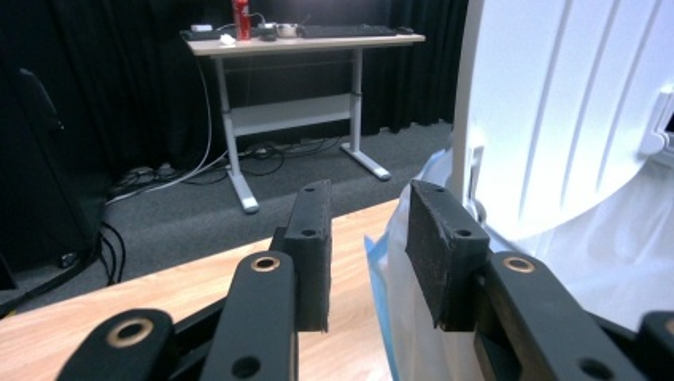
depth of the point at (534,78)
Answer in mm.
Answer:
Approximately 126 millimetres.
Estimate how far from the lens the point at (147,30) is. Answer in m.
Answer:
1.603 metres or so.
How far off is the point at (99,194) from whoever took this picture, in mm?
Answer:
It's about 1525 millimetres away.
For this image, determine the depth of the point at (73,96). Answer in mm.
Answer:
1478 millimetres, roughly.
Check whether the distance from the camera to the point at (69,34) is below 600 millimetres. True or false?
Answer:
false
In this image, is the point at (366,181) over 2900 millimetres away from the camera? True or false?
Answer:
false
